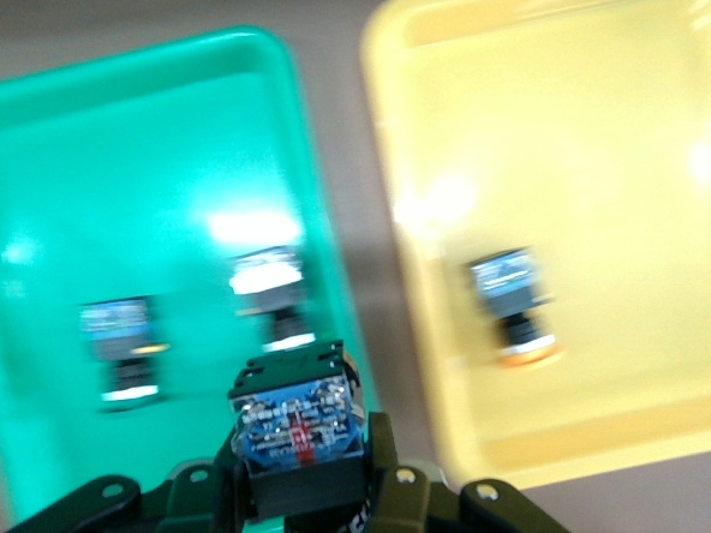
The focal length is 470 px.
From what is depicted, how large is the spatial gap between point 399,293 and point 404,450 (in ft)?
0.376

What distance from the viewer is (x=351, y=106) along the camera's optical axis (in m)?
0.319

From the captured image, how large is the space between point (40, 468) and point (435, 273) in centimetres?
31.0

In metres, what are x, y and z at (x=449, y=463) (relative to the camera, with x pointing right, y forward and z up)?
(0.064, 0.315, -0.135)

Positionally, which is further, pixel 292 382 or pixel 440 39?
pixel 440 39

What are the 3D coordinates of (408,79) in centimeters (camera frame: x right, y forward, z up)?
(3.6, 31.7, 12.7)

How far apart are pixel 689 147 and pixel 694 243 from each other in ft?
0.222

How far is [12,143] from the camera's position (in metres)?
0.316

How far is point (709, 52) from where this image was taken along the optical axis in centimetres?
32.3

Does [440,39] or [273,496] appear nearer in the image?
[273,496]

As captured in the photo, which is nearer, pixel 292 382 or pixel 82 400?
pixel 292 382

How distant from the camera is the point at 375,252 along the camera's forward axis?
32.6cm

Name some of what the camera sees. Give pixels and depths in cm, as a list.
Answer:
- yellow-orange cap (530, 357): 30.8 cm

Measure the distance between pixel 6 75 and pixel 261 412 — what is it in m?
0.329

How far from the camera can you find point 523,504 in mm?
104

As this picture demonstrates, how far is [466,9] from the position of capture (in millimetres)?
300

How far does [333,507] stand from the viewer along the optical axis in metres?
0.134

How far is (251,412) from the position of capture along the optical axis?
13.0 centimetres
